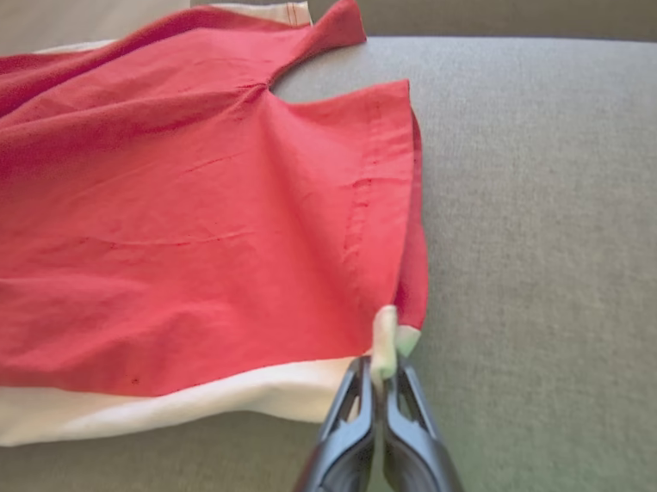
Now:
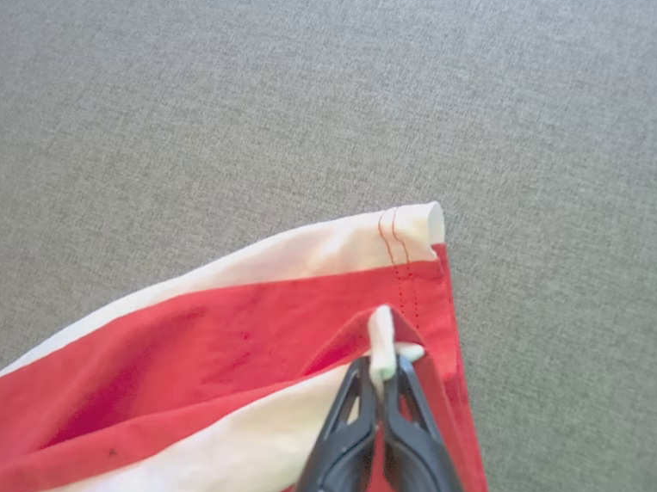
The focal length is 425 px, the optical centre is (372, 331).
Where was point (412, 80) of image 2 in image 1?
hidden
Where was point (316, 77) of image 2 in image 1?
hidden
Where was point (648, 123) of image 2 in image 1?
[424, 122]
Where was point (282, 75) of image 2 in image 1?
hidden
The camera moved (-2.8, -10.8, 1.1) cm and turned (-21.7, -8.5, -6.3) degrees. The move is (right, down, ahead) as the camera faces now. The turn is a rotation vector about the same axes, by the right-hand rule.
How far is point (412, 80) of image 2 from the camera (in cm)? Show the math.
Same point in image 1: hidden, so can't triangulate
Estimated depth ≈ 18.4 cm
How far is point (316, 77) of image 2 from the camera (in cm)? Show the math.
Same point in image 1: hidden, so can't triangulate
Estimated depth ≈ 19.8 cm
